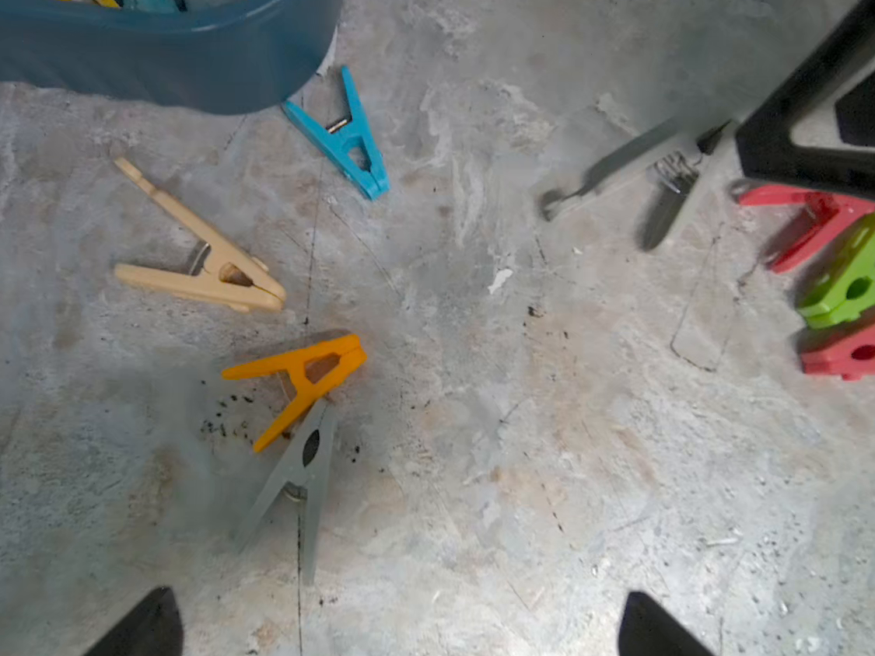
Input: Alignment check: must the grey clothespin at pixel (x=302, y=469) move left or right in the picture to be in line with the fixed gripper?
Output: right
Input: Toward the blue pin at pixel (x=349, y=135), does the grey clothespin at pixel (x=302, y=469) need to move up or down in the image?
Output: up
Input: Would the fingers be to the right of the blue pin at pixel (x=349, y=135) in this picture? Yes or no?
Output: yes
